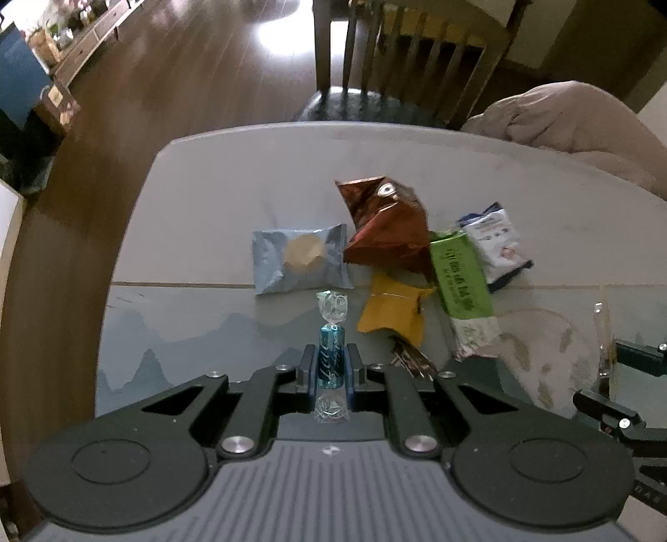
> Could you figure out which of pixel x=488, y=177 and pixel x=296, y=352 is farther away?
Pixel x=488, y=177.
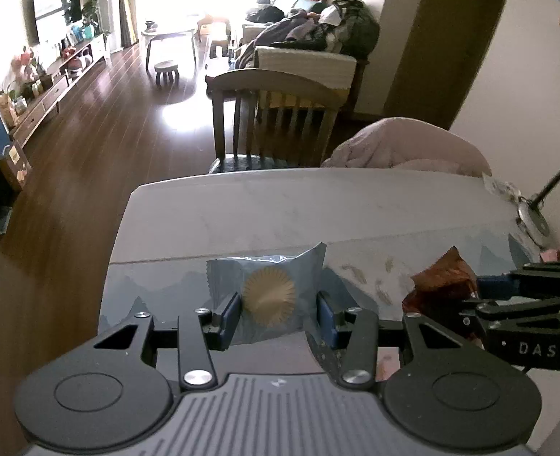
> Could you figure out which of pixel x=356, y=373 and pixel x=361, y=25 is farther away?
Pixel x=361, y=25.
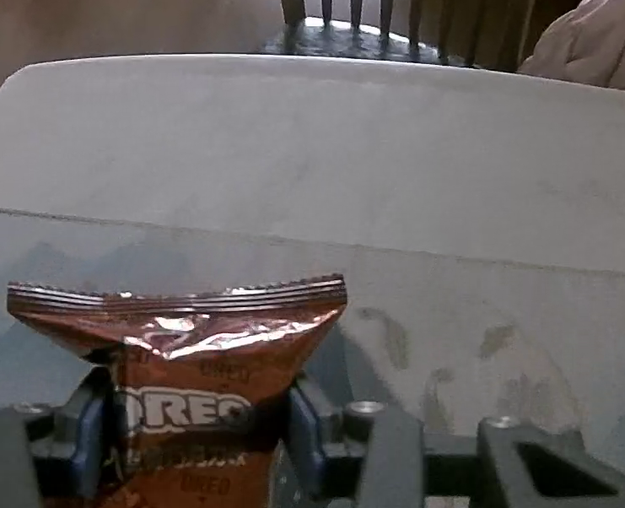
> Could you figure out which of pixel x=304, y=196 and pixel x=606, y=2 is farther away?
Pixel x=606, y=2.
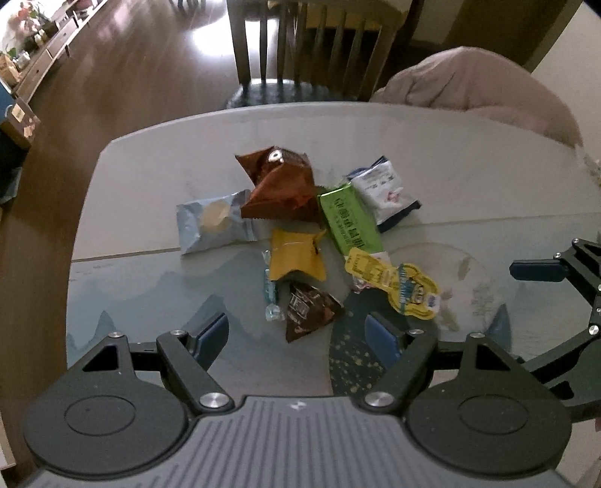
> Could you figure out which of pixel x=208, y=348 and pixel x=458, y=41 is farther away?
Pixel x=458, y=41.
